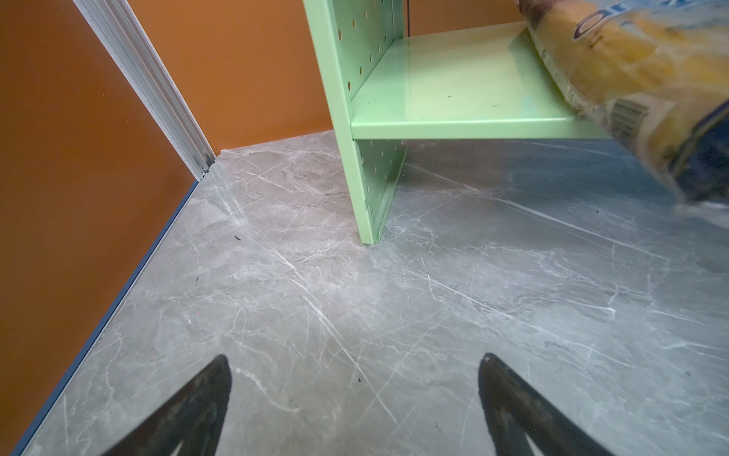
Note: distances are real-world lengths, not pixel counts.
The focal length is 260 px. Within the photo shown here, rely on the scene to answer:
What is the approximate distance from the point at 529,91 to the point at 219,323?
11.41 inches

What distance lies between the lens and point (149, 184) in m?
0.403

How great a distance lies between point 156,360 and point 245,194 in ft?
0.692

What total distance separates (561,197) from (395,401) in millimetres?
244

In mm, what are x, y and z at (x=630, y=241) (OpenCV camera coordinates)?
(230, 14, 214)

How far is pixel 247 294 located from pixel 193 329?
0.172 feet

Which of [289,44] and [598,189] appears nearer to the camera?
[598,189]

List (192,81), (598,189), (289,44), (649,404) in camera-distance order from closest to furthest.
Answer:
(649,404), (598,189), (289,44), (192,81)

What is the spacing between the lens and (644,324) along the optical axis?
172 millimetres

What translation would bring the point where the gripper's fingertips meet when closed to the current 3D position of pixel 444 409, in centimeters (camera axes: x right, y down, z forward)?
(5.7, 5.9, 6.7)

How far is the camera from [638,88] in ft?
0.306

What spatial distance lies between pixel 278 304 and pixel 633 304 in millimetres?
273

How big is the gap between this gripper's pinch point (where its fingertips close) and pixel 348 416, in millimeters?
99

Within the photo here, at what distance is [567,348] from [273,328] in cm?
21.7

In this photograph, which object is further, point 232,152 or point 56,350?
point 232,152

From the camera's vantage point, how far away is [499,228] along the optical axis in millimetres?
247

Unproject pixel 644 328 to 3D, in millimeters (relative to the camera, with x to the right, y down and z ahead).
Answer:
(193, 66, 170)

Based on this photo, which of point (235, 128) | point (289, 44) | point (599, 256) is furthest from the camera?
point (235, 128)

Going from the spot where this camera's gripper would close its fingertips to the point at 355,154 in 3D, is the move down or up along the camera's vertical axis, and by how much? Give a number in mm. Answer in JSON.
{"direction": "up", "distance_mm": 96}

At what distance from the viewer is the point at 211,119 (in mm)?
475

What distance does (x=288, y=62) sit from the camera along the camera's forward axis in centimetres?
41.3

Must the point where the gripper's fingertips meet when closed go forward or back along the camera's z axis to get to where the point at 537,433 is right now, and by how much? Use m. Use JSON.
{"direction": "back", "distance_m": 0.027}

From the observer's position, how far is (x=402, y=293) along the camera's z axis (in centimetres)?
21.9

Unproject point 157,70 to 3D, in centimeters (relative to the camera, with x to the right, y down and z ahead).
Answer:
(-31.9, -22.9, 40.9)

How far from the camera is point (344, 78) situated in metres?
0.151

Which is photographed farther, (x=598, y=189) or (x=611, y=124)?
(x=598, y=189)

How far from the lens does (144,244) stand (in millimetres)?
382
